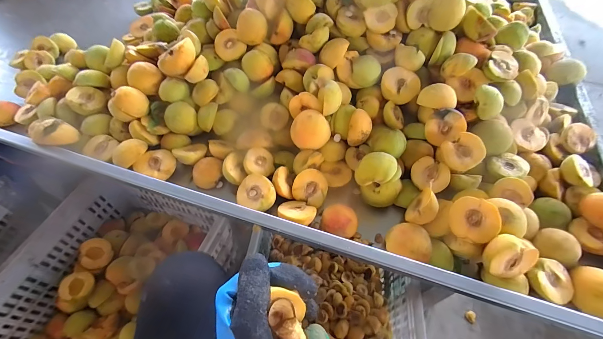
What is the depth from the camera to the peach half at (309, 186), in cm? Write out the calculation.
Edge pixels: (317, 169), (304, 201)
Physical size parallel to the image plane ≈ 6.2 cm
Size in pixels = √((317 - 304)² + (201 - 169)²) = 35 px
Focal length ≈ 280 px
Distance from the camera = focal length × physical size / size in pixels = 280 × 6.2 / 35 = 49.6 cm
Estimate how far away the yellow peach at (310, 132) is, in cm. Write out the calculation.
Edge pixels: (290, 130), (330, 130)
Physical size parallel to the image plane ≈ 7.5 cm
Size in pixels = 330 - 290 = 40 px
Distance from the camera = focal length × physical size / size in pixels = 280 × 7.5 / 40 = 52.5 cm
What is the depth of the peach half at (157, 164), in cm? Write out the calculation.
Edge pixels: (132, 165), (176, 165)
Physical size parallel to the image plane ≈ 8.2 cm
Size in pixels = 176 - 132 = 44 px
Distance from the camera = focal length × physical size / size in pixels = 280 × 8.2 / 44 = 52.2 cm
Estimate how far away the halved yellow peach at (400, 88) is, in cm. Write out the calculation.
Edge pixels: (380, 85), (420, 85)
Physical size parallel to the image plane ≈ 8.0 cm
Size in pixels = 420 - 380 = 40 px
Distance from the camera = focal length × physical size / size in pixels = 280 × 8.0 / 40 = 56.0 cm
